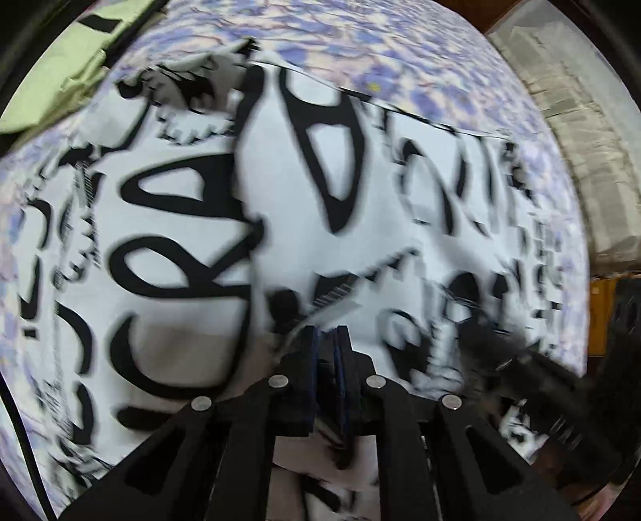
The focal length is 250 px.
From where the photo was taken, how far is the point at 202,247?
129 millimetres

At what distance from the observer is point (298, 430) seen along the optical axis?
6.4cm

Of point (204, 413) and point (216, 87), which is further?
point (216, 87)

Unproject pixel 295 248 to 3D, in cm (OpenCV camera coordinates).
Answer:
(-1.4, -1.3, 14.4)

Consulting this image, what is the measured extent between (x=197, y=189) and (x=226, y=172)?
21 millimetres

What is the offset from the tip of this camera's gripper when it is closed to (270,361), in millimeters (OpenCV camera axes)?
(-28, 17, 3)

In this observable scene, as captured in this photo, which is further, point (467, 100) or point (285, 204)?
point (467, 100)

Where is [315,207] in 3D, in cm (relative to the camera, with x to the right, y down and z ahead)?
(-0.2, -3.9, 14.9)

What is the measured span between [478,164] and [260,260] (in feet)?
0.80

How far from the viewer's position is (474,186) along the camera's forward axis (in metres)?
0.20

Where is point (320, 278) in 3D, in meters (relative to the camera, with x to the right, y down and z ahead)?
(0.000, 0.005, 0.146)

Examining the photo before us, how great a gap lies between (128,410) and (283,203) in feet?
0.54

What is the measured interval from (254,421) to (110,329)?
115 millimetres

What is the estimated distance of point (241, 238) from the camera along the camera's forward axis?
0.14m

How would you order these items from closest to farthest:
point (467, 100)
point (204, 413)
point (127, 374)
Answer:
point (204, 413), point (127, 374), point (467, 100)

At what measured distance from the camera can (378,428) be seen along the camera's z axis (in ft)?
0.20

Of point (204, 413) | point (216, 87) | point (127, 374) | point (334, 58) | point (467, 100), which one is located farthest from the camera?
point (467, 100)

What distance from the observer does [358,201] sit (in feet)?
0.52

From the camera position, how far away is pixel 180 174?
0.13m

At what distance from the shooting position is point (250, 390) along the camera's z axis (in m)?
0.07

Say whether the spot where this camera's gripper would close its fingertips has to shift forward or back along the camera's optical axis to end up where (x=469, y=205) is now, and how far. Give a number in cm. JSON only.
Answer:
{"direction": "forward", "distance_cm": 6.8}

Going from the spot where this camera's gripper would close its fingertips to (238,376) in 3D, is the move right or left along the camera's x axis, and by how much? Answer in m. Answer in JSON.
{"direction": "left", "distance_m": 0.046}

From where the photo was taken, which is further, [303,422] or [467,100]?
[467,100]

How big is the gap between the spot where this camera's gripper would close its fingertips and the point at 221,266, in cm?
6.6

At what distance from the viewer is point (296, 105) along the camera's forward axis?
150 mm

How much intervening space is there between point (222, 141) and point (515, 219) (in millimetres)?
305

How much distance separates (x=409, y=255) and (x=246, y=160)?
0.412 feet
